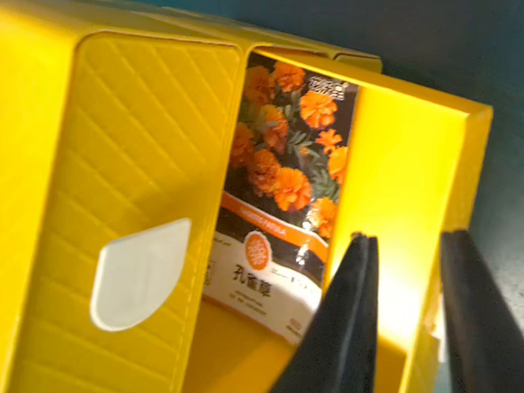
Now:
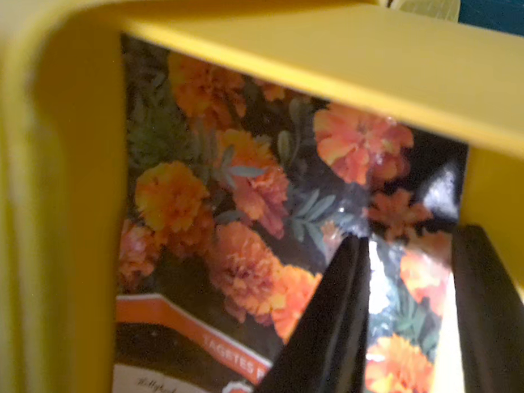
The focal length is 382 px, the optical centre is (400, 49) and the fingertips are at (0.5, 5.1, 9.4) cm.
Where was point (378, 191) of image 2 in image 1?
[322, 130]
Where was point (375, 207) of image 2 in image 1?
[321, 138]
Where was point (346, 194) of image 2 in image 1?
[310, 132]
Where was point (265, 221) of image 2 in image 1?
[276, 146]
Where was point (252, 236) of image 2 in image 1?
[269, 154]
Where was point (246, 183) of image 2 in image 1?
[270, 129]
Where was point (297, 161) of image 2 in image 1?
[292, 118]
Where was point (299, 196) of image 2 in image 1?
[291, 133]
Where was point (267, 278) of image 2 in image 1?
[274, 174]
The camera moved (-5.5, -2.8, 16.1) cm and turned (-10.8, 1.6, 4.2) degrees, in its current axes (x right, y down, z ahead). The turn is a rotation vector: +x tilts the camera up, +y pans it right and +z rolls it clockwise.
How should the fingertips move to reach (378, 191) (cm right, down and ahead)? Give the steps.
In image 1: (322, 130)
Lens distortion: small
Corrected for the turn = (322, 130) rotated by (10.8, -1.6, -4.2) degrees = (316, 63)
Shift in y = 63 − 191 = -128 px
Pixels from centre = 63 − 49 = 14 px
Depth = (focal length × move down − pixels from centre × move ahead) / shift = (382 × (-2.8) − 14 × 16.1) / (-128) = (-1069.6 − 225.4) / (-128) = -1295 / (-128) = 10.1 cm
Right of the camera ≈ -0.6 cm
Down from the camera ≈ 3.6 cm
Offset = (right, down, depth) − fingertips = (-0.6, 3.6, 10.1) − (0.5, 5.1, 9.4) = (-1.1, -1.5, 0.7) cm
Between the fingers? maybe
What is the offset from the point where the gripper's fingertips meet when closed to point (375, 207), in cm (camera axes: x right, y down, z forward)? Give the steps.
In image 1: (321, 138)
Lens distortion: small
Corrected for the turn = (321, 138) rotated by (10.8, -1.6, -4.2) degrees = (316, 71)
Shift in y = 71 − 207 = -136 px
Pixels from centre = 71 − 49 = 22 px
Depth = (focal length × move down − pixels from centre × move ahead) / shift = (382 × (-2.8) − 22 × 16.1) / (-136) = (-1069.6 − 354.2) / (-136) = -1423.8 / (-136) = 10.5 cm
Right of the camera ≈ -0.7 cm
Down from the camera ≈ 4.0 cm
Offset = (right, down, depth) − fingertips = (-0.7, 4.0, 10.5) − (0.5, 5.1, 9.4) = (-1.2, -1.1, 1.1) cm
Between the fingers? maybe
